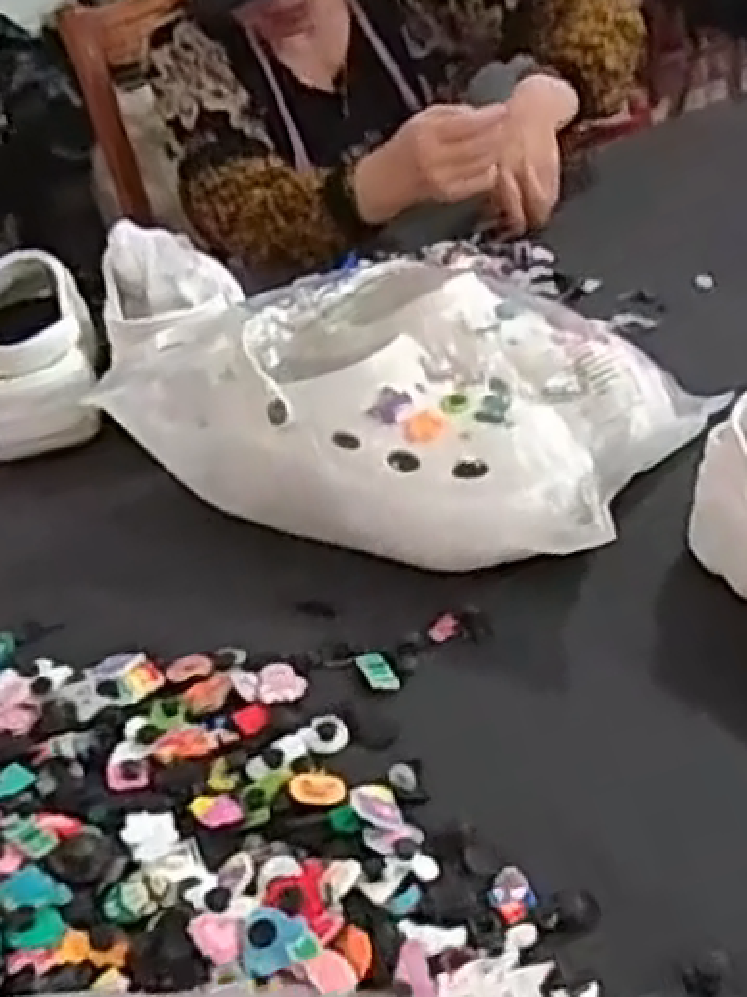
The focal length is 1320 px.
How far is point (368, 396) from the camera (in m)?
0.812
